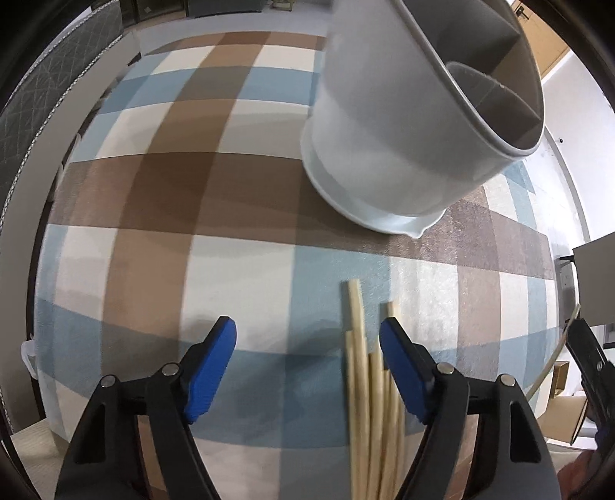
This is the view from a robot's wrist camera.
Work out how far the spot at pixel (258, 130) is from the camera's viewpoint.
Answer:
About 16 cm from the camera.
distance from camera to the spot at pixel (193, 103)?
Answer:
Around 16 cm.
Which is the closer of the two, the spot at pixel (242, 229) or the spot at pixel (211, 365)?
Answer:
Looks like the spot at pixel (211, 365).
